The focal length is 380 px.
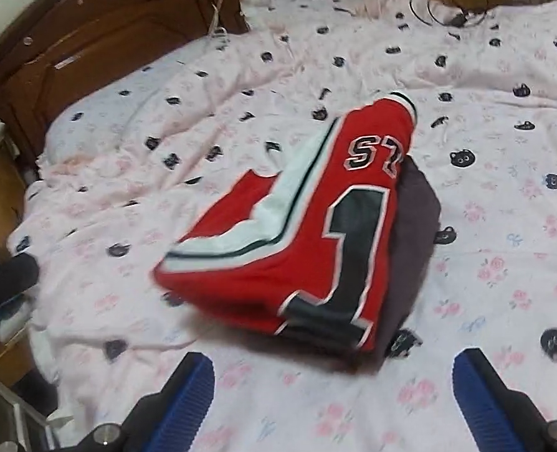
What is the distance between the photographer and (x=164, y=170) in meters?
0.61

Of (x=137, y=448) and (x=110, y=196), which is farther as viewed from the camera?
(x=110, y=196)

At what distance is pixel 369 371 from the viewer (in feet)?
0.84

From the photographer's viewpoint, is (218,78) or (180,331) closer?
(180,331)

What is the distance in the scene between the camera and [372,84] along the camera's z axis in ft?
2.30

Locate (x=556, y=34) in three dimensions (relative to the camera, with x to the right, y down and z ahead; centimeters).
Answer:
(51.6, -38.9, 52.7)

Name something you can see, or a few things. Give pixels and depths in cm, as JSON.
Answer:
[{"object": "folded dark grey garment", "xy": [415, 244], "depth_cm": 29.2}]

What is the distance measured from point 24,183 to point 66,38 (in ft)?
1.49

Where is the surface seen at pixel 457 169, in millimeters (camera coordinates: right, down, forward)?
(216, -72, 428)

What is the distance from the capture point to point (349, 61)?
2.542ft

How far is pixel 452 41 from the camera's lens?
68.0 centimetres

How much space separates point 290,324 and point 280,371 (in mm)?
54

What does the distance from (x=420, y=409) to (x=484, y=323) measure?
3.68 inches

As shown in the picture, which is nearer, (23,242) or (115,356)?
(115,356)

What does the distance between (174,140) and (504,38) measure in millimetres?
664

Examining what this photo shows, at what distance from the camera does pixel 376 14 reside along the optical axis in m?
1.05

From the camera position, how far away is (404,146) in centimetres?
29.8

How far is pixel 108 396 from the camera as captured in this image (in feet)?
0.98
